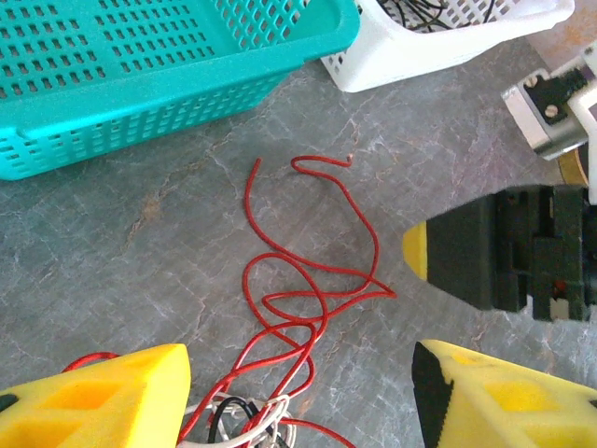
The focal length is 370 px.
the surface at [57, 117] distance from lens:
144 mm
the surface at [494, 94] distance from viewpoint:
436 mm
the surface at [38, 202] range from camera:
227 mm
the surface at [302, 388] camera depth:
230 mm
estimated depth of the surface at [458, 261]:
193 mm
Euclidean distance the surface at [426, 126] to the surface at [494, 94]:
134 mm
